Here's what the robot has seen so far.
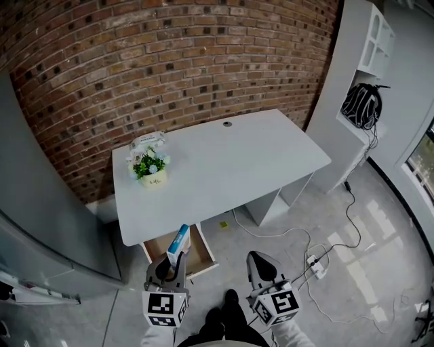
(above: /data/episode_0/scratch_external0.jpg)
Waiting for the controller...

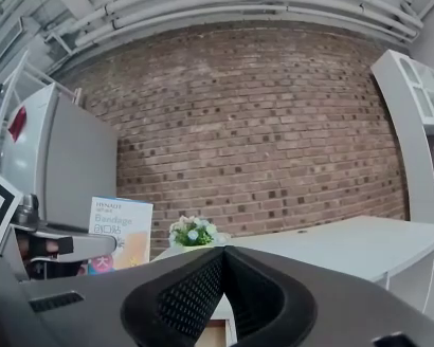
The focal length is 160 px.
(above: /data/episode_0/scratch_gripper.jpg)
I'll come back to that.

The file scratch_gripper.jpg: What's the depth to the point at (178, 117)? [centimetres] About 101.4 cm from the camera.
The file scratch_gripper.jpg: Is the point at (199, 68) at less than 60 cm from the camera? no
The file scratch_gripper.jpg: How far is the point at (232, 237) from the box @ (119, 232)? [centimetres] That's roughly 79.5 cm.
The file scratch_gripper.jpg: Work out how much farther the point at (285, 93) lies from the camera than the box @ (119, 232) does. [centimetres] That's about 76.4 cm.
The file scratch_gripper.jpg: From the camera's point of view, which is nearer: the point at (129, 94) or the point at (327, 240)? Looks like the point at (327, 240).
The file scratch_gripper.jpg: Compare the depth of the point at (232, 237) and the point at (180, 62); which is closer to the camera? The nearer one is the point at (232, 237).
